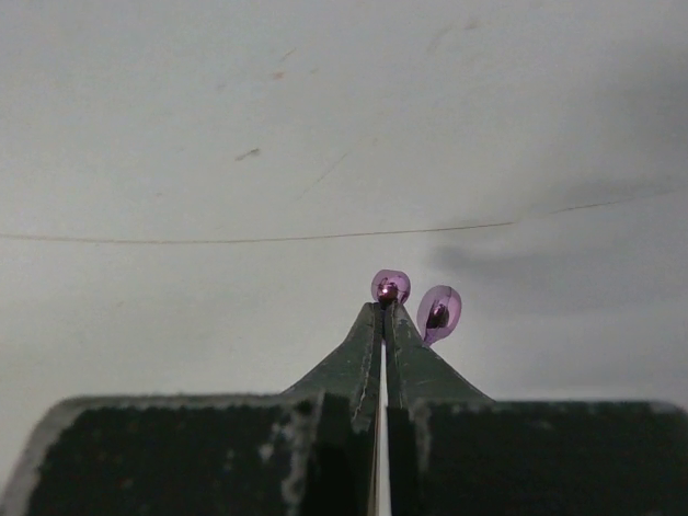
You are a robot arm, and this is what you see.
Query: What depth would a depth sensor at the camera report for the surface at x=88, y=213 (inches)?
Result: about 6.1 inches
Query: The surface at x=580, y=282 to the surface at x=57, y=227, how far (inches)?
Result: about 7.8 inches
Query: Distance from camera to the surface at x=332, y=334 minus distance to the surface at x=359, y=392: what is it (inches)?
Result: about 4.2 inches
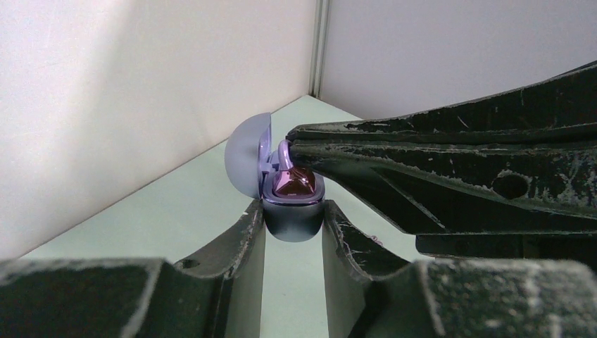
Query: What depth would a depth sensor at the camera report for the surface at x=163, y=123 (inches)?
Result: about 23.1 inches
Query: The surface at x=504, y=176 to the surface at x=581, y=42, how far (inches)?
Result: about 26.0 inches
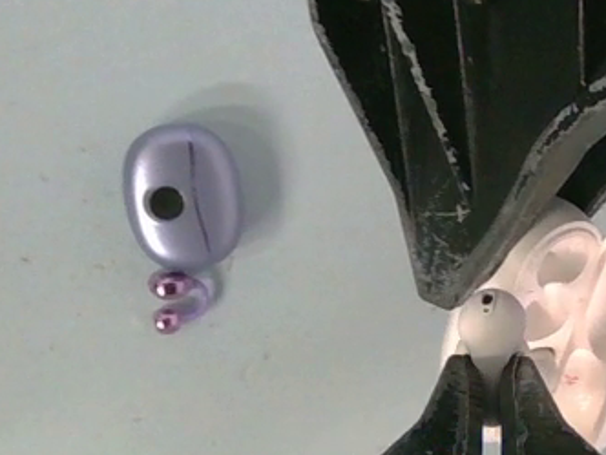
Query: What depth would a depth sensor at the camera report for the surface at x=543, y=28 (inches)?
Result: about 4.9 inches
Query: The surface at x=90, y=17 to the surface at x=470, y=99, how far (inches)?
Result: about 9.9 inches
